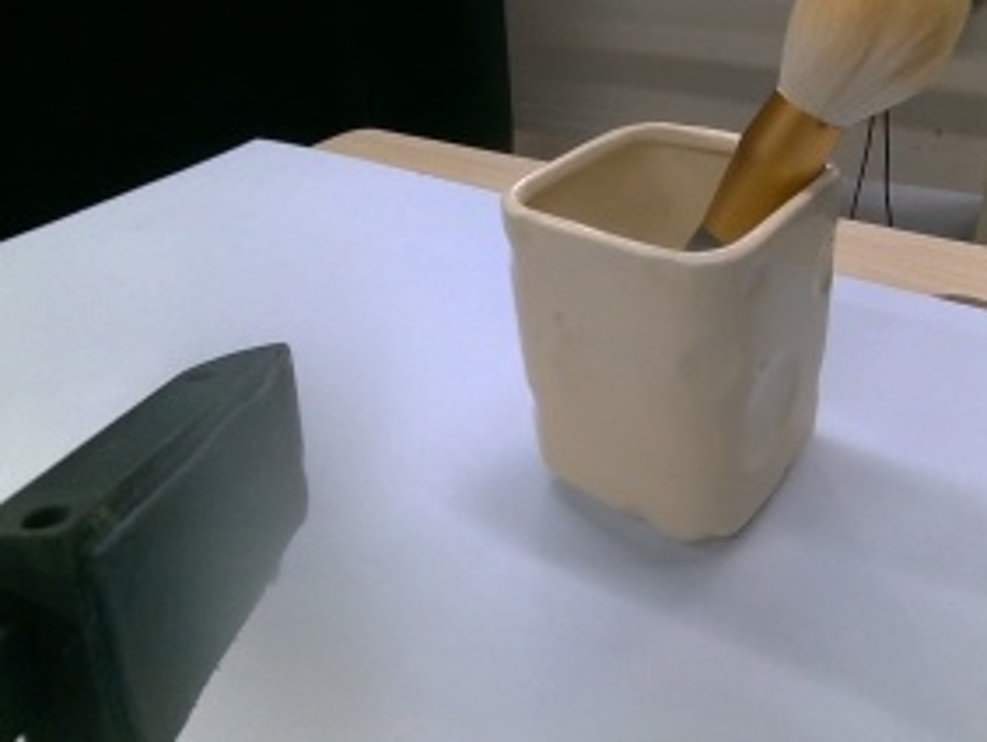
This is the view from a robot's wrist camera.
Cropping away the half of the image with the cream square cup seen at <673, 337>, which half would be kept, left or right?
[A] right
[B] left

B

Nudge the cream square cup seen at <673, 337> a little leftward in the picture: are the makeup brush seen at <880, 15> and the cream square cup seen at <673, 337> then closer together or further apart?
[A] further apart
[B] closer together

A

